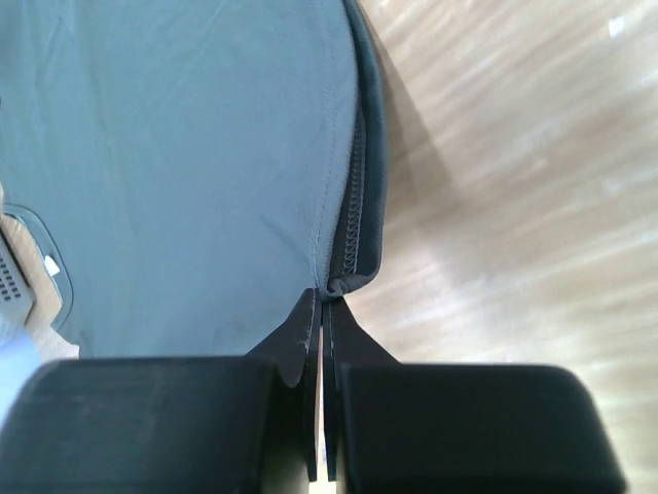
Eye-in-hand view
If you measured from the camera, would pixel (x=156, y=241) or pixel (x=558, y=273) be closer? Pixel (x=558, y=273) is the nearer one.
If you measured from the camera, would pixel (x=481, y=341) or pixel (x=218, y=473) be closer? Pixel (x=218, y=473) is the nearer one.
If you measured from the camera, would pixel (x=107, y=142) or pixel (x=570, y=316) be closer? Pixel (x=570, y=316) is the nearer one.
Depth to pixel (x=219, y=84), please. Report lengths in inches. Close to 10.0 in.
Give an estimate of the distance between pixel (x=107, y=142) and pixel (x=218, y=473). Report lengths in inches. They're about 15.6 in apart.
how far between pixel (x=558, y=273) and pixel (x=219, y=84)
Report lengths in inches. Straight line: 8.6 in.
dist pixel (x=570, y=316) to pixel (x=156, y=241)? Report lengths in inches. roughly 12.6 in
